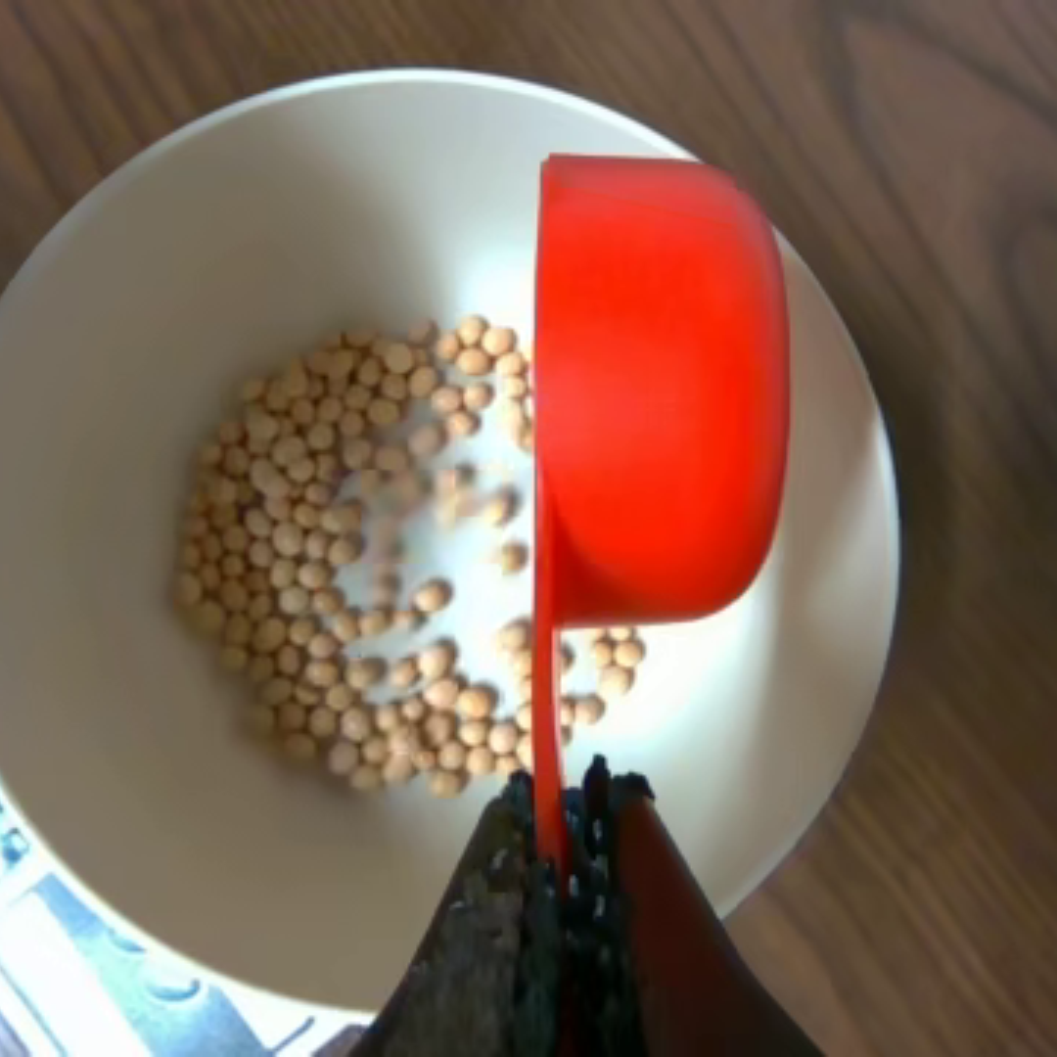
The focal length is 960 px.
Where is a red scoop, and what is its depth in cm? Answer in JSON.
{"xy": [662, 324], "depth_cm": 9.9}
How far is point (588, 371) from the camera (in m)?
0.099
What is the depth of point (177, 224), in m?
0.177
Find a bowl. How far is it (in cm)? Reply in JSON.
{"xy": [324, 209], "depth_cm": 19.2}
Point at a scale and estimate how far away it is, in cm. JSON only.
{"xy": [95, 996], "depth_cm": 22.7}
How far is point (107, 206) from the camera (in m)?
0.164
